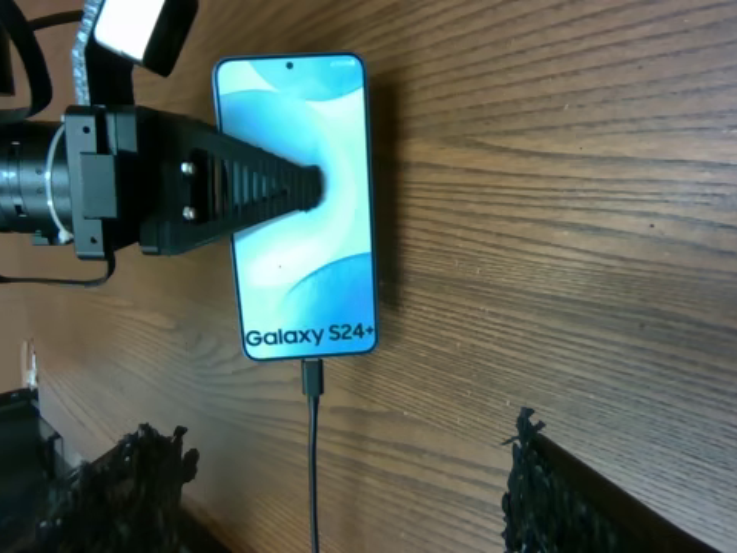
<question>Say whether the surface at (450, 198) is located less than 5in from the camera that shot this.</question>
<answer>No</answer>
<question>What distance is the surface at (280, 114) from the camera at? A rough figure will do.</question>
<answer>~10in</answer>
<question>Guess how far the surface at (475, 512) is from the lens. A rough figure will do.</question>
<answer>~11in</answer>
<question>If I'm looking through this camera, how far away is the surface at (118, 506)? A rough figure will do.</question>
<answer>~3in</answer>
<question>distance camera the surface at (677, 109)
A rough figure will do.</question>
<answer>~8in</answer>
<question>camera to the surface at (312, 452) distance pls
A rough figure will do.</question>
<answer>~13in</answer>
